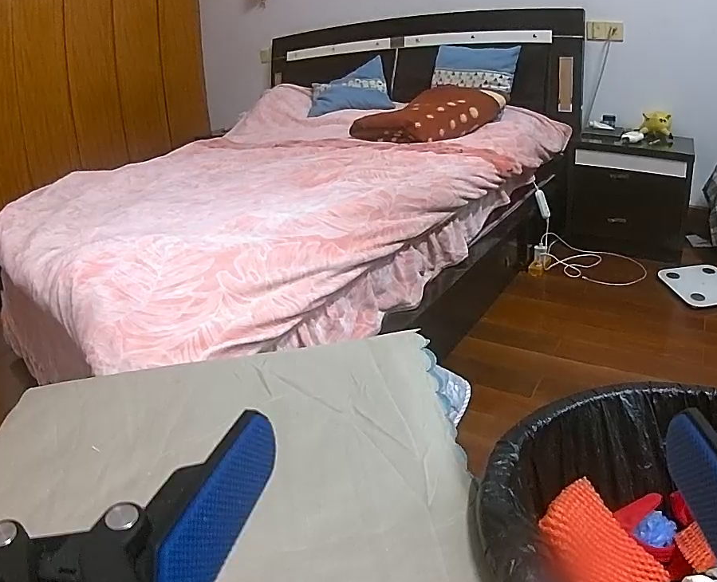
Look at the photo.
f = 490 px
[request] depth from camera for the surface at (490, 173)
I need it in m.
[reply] 1.411 m
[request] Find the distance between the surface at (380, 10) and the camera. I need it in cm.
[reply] 241.2 cm
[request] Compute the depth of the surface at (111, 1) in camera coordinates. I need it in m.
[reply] 2.660 m
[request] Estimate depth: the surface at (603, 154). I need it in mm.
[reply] 1680 mm
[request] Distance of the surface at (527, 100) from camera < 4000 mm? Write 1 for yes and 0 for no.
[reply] 1
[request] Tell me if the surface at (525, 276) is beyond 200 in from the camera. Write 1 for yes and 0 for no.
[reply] 0
